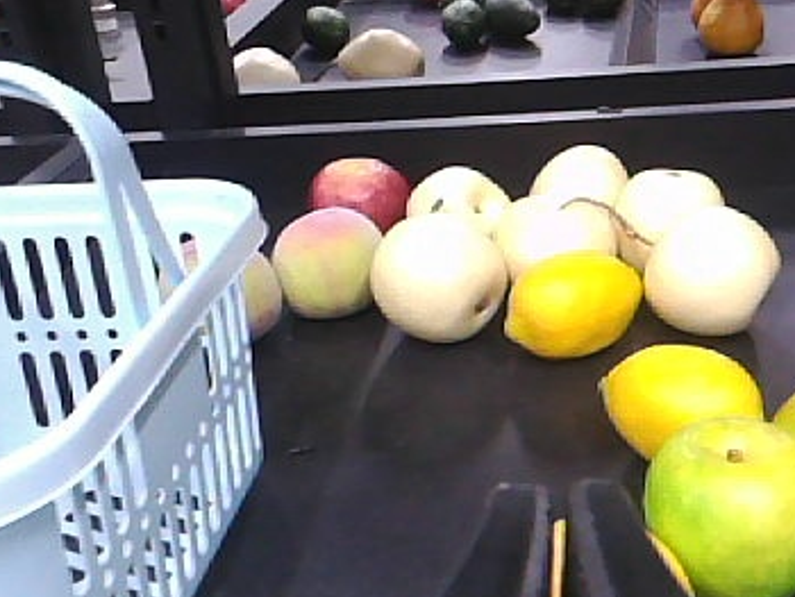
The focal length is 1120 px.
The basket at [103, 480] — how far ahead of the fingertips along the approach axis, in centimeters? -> Roughly 25.6 cm
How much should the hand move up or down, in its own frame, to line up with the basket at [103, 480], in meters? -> Down by 0.140 m
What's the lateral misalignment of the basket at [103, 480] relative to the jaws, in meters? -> Left by 0.156 m
